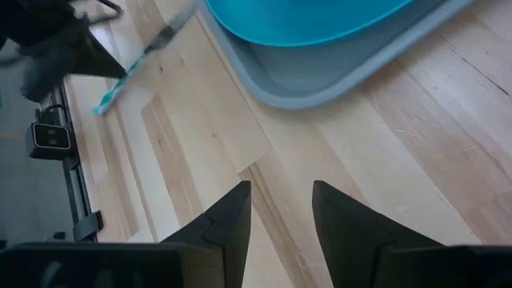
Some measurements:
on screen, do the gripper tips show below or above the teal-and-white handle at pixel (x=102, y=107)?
Below.
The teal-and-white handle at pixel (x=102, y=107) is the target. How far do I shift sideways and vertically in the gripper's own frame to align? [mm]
Left by 243mm, then down by 28mm.
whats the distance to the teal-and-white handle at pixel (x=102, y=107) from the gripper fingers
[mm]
377mm.
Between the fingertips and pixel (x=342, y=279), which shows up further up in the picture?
The fingertips.
